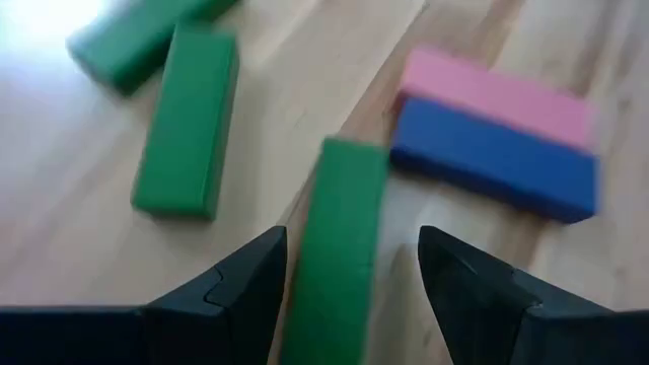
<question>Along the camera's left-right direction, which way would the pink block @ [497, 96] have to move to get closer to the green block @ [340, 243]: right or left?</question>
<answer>Left</answer>
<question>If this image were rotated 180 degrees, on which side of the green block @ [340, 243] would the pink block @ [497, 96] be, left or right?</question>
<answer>Left</answer>
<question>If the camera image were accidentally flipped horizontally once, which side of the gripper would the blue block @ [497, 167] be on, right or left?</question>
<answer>Left</answer>
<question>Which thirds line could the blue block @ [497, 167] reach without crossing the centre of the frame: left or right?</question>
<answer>Right</answer>
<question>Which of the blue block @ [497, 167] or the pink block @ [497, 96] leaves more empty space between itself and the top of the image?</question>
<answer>The blue block</answer>
